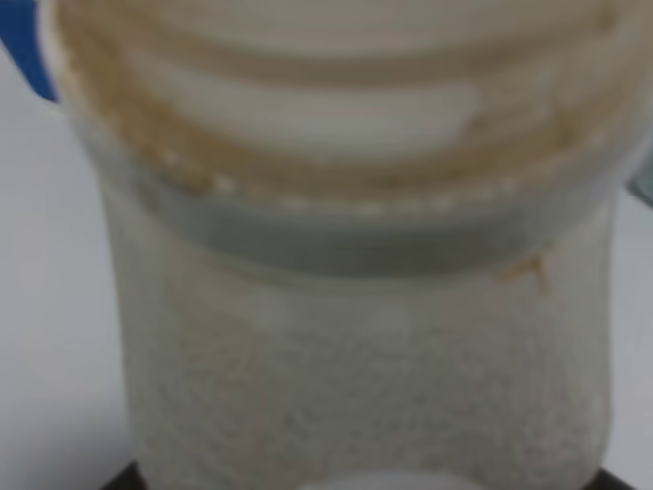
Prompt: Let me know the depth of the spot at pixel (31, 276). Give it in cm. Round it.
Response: 24 cm.

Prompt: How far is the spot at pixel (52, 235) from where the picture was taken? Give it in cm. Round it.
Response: 25 cm.

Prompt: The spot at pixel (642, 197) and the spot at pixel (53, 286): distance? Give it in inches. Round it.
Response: 10 in.

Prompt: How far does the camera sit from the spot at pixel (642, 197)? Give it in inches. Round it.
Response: 10 in.

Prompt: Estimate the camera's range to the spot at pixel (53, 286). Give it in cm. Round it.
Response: 24 cm.

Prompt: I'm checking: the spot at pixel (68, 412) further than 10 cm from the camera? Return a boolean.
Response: True

